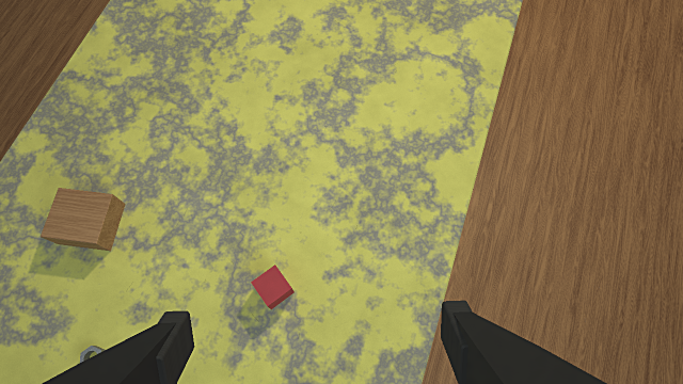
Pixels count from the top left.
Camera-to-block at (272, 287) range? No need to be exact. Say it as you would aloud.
Forty-three centimetres
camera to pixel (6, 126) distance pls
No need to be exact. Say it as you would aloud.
One hundred twenty centimetres
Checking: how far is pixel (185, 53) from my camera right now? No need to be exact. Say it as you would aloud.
Fifty-six centimetres
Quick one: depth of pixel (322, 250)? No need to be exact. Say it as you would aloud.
Forty-seven centimetres
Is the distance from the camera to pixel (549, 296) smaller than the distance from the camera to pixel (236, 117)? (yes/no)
No
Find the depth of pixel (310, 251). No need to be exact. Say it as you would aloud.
Forty-seven centimetres
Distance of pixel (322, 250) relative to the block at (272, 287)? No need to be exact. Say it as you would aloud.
Seven centimetres
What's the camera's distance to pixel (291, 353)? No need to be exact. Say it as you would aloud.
Forty-four centimetres
